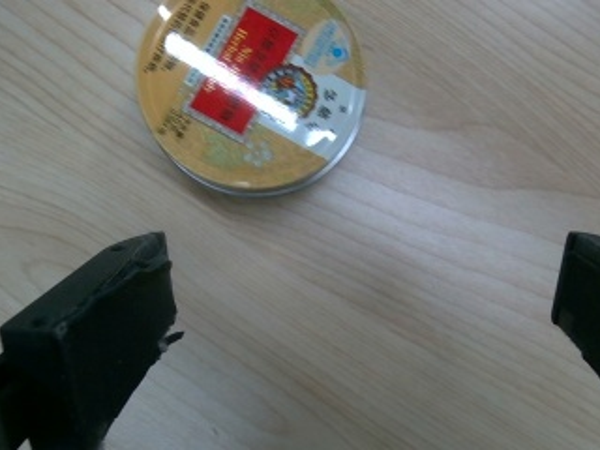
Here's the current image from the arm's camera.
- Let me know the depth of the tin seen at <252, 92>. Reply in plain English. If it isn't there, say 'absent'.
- 4.8 in.
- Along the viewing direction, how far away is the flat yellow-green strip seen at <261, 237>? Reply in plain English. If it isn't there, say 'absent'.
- absent
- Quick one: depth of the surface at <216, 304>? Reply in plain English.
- Estimated at 5.5 in.
